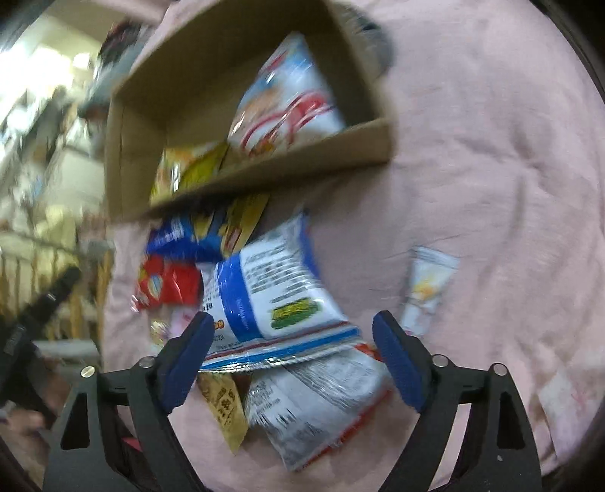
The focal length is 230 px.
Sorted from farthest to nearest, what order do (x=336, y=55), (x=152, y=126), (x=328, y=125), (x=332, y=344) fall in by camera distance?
(x=152, y=126) > (x=336, y=55) > (x=328, y=125) > (x=332, y=344)

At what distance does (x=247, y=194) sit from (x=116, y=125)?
0.212 meters

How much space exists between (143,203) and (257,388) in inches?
9.78

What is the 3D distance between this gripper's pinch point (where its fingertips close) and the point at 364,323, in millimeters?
51

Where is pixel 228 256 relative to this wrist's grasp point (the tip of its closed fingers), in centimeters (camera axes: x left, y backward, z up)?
(4.9, -3.9, 3.3)

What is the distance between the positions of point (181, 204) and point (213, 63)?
18.6 centimetres

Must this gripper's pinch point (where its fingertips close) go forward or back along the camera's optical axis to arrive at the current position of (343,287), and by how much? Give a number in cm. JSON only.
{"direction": "forward", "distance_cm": 3.0}

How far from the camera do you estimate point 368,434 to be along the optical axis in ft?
0.365

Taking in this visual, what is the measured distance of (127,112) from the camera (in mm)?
208

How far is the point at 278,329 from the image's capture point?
11.5 centimetres

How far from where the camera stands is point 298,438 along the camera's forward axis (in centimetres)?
9.1

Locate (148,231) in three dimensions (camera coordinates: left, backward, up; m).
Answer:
(0.218, -0.301, 0.031)

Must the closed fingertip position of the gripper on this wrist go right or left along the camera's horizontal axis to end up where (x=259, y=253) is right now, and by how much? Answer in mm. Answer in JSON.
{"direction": "left", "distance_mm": 21}

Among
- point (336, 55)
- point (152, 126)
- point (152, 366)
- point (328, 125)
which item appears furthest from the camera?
point (152, 126)

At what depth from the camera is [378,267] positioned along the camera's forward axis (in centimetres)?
15.1

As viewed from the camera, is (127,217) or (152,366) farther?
(127,217)

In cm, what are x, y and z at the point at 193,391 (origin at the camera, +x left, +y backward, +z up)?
(10.2, -19.2, -14.3)

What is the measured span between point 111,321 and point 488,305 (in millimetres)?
469

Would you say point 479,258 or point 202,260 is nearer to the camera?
point 479,258

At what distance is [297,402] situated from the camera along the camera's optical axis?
0.099 meters

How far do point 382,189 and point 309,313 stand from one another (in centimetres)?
11.0

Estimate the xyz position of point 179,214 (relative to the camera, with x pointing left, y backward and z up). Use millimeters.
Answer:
(100, -187, 33)

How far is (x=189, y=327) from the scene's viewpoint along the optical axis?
0.096 metres

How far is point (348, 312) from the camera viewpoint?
0.154m

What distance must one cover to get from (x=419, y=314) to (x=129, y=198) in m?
0.308

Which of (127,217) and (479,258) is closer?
(479,258)

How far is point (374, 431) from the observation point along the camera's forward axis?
4.36 inches
